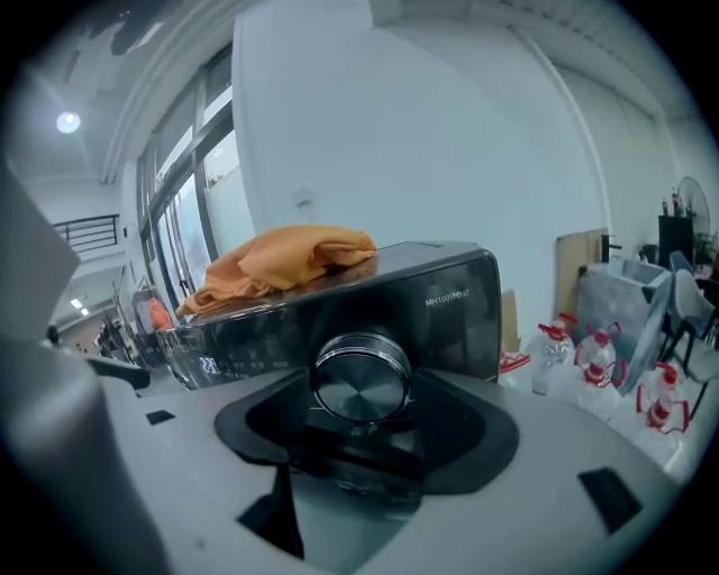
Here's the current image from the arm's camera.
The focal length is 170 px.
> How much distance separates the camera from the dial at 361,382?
9.4 centimetres.
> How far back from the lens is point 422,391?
8.0 centimetres.
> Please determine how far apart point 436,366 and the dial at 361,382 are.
5.4 centimetres.
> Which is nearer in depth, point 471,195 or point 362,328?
Point 362,328.
